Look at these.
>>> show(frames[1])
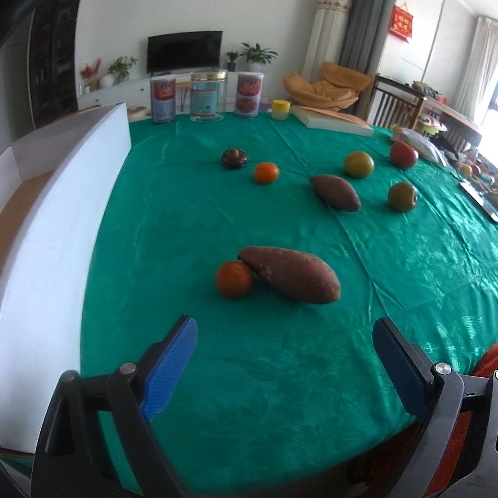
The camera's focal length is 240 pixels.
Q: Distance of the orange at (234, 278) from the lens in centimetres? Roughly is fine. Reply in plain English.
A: The orange at (234, 278) sits about 19 centimetres away.
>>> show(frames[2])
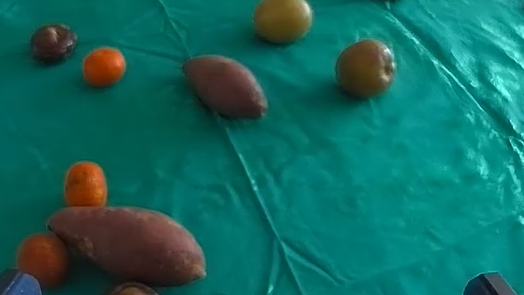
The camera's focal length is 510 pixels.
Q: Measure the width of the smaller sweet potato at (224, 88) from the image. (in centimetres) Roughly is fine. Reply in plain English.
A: 4 centimetres
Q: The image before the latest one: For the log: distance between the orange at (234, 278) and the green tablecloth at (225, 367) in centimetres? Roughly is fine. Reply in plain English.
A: Roughly 7 centimetres in a straight line.
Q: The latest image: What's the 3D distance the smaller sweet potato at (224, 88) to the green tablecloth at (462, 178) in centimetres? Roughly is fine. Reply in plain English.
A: Just about 19 centimetres.
